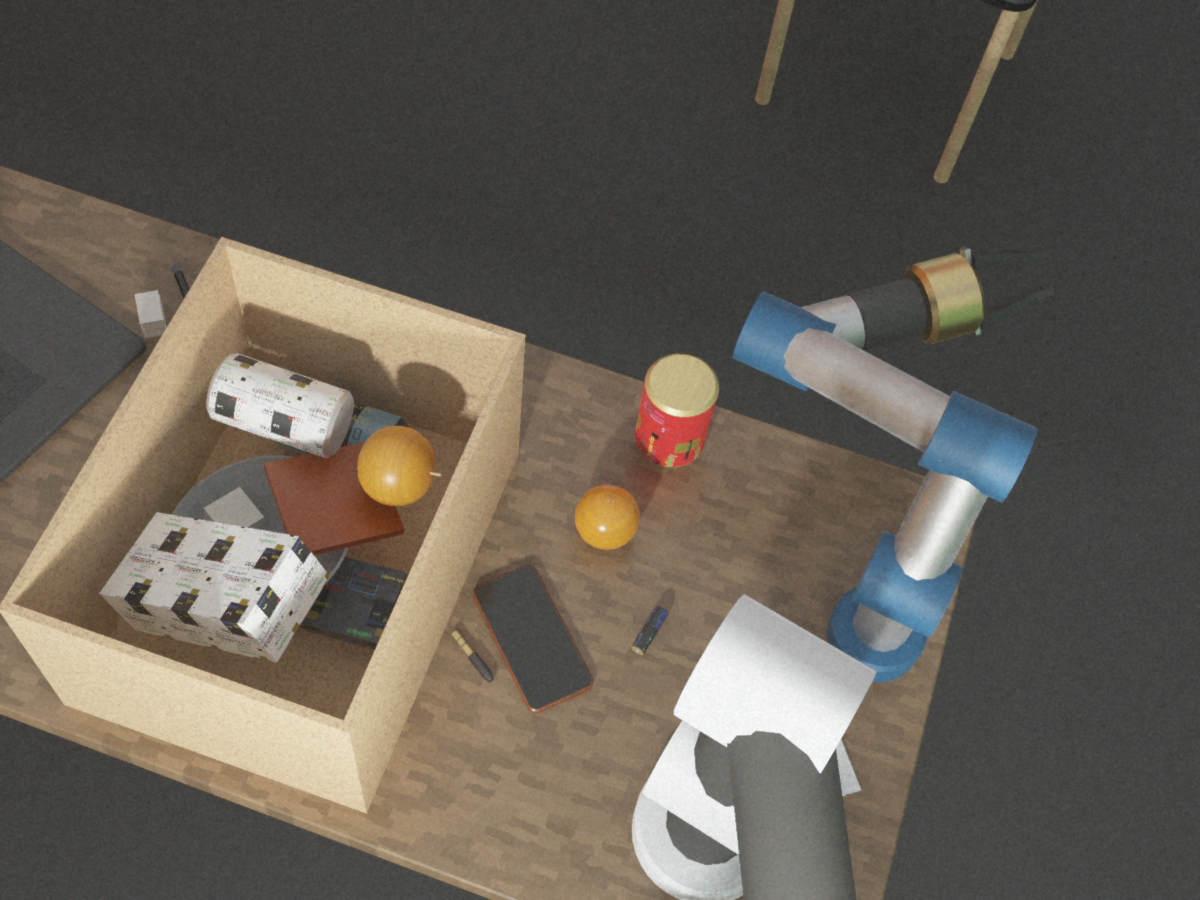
Q1. How far away does the surface at (743, 102) sit from the point where this was shot? Answer in m. Answer in JSON.
A1. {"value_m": 2.86}

Q2. How far away does the box at (356, 603) sit from the point where this was shot? Answer in m. Answer in JSON.
A2. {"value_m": 1.37}

Q3. How far away does the phone at (532, 639) sit from the point where this was shot? Answer in m. Answer in JSON.
A3. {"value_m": 1.41}

Q4. How far away does the can at (676, 409) sit from the point where this was shot? Answer in m. Answer in JSON.
A4. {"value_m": 1.43}

Q5. How far away does the surface at (446, 420) sit from the point where this was shot? Answer in m. Answer in JSON.
A5. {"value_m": 1.49}

Q6. How far away does the surface at (309, 91) sit from the point where this was shot? Answer in m. Answer in JSON.
A6. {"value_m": 2.79}

